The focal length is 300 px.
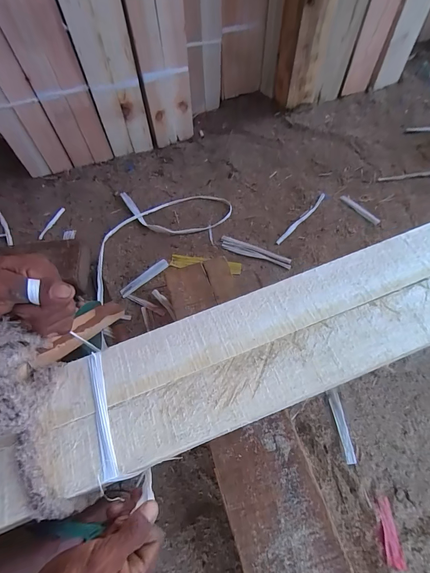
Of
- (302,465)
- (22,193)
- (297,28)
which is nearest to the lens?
(302,465)

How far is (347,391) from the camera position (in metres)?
0.505

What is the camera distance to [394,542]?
0.389 meters

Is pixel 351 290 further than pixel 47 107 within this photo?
No

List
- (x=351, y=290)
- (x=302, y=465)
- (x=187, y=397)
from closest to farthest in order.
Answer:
(x=187, y=397) < (x=351, y=290) < (x=302, y=465)

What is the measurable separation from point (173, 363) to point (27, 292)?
15.4 cm

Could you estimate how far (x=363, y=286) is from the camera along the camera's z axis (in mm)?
339

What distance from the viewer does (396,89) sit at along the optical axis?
89.7 centimetres

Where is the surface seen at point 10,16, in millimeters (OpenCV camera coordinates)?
(-423, -557, 609)

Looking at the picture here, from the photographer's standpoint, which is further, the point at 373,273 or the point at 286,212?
the point at 286,212

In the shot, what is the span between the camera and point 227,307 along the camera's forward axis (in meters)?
0.341

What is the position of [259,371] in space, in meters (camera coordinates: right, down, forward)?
(0.046, 0.088, 0.306)

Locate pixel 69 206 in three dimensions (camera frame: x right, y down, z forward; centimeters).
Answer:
(-41.6, -22.7, 84.2)

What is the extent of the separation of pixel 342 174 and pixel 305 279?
558mm

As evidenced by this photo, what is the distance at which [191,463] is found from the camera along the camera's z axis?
1.609 feet

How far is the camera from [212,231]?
28.79 inches

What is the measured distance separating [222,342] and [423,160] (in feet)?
2.592

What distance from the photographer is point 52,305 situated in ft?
0.899

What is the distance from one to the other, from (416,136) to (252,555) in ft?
3.281

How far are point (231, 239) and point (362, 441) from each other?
0.471 m

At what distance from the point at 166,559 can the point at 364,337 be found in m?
0.424

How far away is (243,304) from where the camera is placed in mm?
342

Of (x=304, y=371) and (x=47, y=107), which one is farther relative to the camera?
(x=47, y=107)
